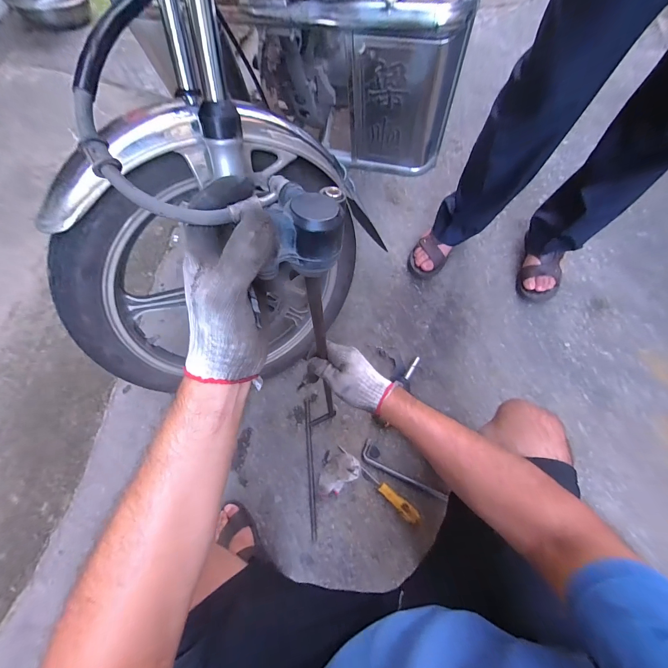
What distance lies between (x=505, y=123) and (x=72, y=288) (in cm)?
84.0

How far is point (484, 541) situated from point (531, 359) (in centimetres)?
57.0

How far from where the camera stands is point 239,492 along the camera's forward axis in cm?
78.1

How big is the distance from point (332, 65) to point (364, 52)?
244 mm

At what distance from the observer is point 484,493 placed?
1.094ft

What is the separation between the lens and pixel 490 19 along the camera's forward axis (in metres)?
1.516

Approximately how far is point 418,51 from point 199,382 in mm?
606

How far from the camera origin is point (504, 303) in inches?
35.76

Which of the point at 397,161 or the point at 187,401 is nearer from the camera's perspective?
the point at 187,401

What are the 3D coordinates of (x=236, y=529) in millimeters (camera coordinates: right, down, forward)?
(-241, 482, 738)

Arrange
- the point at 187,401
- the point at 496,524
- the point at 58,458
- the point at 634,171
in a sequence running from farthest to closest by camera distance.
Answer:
the point at 58,458 → the point at 634,171 → the point at 496,524 → the point at 187,401

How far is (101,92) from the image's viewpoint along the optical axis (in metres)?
1.414

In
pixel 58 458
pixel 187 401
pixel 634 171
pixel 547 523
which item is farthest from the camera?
pixel 58 458

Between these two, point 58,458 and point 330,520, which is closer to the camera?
point 330,520

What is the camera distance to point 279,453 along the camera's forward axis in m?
0.815

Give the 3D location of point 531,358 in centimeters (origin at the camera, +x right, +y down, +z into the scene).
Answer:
(56.4, 6.9, 85.3)

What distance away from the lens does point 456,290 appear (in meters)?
0.945

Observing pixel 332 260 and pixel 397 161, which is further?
pixel 397 161

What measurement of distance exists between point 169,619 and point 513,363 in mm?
902

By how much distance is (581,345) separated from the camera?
2.799 feet

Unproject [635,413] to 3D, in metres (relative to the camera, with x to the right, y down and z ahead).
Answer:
(0.796, 0.211, 0.791)

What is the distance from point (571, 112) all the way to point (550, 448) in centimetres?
59.7

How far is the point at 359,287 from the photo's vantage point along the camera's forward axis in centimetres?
95.7
